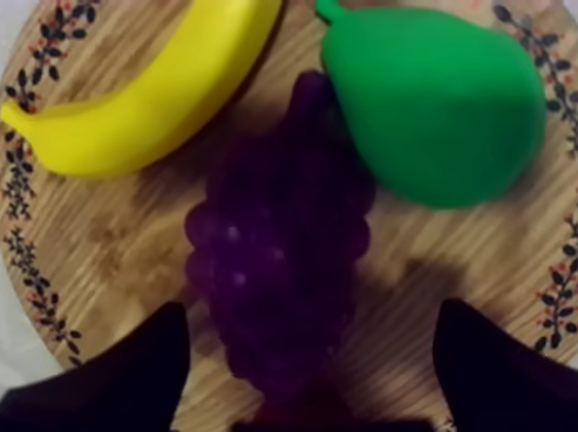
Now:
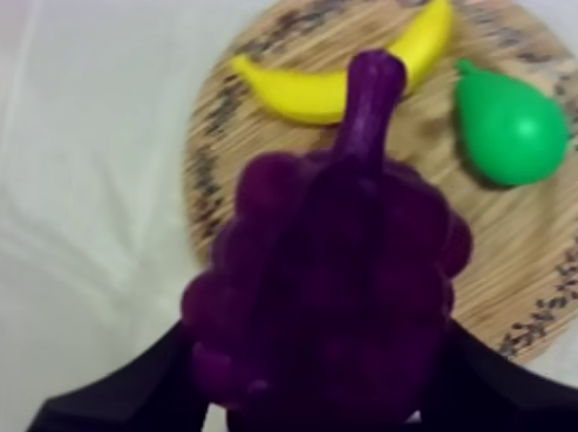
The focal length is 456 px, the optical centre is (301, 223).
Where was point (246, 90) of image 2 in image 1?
[30, 149]
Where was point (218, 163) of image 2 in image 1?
[34, 252]
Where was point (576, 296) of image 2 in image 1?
[575, 326]
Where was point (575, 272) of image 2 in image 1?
[570, 294]
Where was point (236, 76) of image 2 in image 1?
[14, 132]
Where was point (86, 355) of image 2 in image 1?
out of view
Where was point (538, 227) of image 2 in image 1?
[505, 243]
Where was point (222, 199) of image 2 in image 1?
[56, 294]
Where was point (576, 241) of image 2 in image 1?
[567, 251]
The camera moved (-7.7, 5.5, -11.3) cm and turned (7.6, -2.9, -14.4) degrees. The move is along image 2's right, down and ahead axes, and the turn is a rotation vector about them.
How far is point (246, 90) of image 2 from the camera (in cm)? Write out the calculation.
Same point in image 1: (30, 149)
Lens distortion: too large to triangulate
Depth by eye ≈ 32.7 cm
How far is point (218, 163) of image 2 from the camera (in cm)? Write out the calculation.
Same point in image 1: (34, 252)
Lens distortion: too large to triangulate
Depth by eye ≈ 34.1 cm
